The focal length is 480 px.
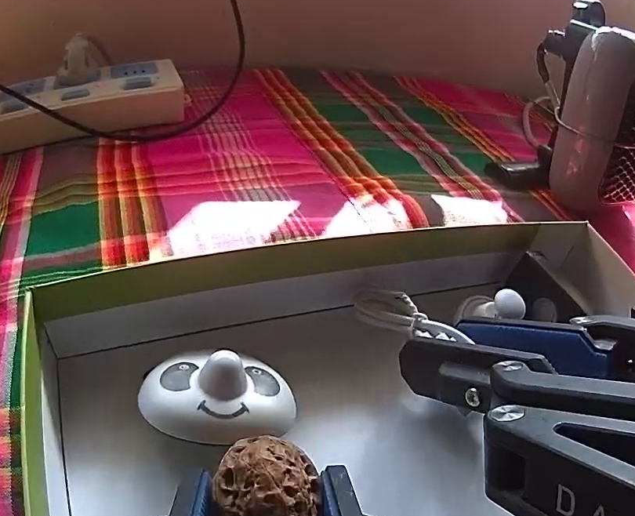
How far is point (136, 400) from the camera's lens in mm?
140

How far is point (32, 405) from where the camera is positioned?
0.104m

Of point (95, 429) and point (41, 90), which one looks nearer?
point (95, 429)

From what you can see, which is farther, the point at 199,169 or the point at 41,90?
the point at 41,90

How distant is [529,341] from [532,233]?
0.254 ft

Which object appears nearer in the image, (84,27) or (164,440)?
(164,440)

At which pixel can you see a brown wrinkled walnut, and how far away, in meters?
[266, 510], 0.095 meters

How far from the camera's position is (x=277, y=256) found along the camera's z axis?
0.516 feet

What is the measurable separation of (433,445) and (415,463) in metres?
0.010

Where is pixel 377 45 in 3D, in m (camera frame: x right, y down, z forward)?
(0.063, -0.214, 0.449)

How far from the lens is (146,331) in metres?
0.154

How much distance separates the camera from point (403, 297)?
0.182m

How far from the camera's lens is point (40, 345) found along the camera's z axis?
12.6 cm

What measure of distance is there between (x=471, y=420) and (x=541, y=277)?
70 millimetres

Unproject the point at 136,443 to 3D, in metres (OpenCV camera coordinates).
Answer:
(-0.054, 0.054, 0.129)

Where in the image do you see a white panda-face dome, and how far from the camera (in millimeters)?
(218, 393), 122 millimeters

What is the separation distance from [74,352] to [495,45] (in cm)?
51.2

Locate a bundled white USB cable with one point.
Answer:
(392, 312)

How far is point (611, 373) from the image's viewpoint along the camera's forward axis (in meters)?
0.122

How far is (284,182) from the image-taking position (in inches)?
10.25
